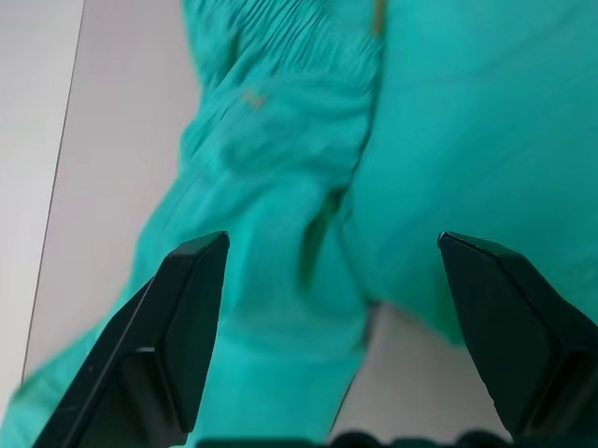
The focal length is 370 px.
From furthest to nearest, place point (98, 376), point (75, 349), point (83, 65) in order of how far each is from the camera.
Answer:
1. point (83, 65)
2. point (75, 349)
3. point (98, 376)

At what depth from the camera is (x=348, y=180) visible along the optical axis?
0.447 feet

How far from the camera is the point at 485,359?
0.265 feet

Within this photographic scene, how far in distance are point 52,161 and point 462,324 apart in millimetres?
341

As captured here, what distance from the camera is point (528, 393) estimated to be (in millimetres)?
68

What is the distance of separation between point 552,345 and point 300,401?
9.9cm

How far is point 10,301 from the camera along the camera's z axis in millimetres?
270

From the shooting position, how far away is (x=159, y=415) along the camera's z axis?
0.217ft

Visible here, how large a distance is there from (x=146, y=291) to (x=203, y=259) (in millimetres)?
15

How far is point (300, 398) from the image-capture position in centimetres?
13.9

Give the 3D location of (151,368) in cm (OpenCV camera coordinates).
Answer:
(-2.5, 2.4, 6.2)

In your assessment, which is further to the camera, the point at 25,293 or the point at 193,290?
the point at 25,293

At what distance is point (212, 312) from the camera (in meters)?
0.088

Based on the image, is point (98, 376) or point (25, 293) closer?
point (98, 376)

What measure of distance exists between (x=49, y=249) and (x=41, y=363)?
83 mm

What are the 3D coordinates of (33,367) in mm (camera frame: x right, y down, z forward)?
(-170, 92, 232)

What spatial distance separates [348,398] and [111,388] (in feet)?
0.343

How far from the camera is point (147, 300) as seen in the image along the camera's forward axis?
2.70 inches

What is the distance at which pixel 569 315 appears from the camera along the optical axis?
0.216 ft

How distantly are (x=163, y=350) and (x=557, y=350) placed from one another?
0.067m

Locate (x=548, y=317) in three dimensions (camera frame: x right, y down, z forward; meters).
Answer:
(0.046, 0.017, 0.065)

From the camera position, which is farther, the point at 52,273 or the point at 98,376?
the point at 52,273

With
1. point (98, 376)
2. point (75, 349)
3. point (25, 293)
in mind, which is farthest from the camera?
point (25, 293)
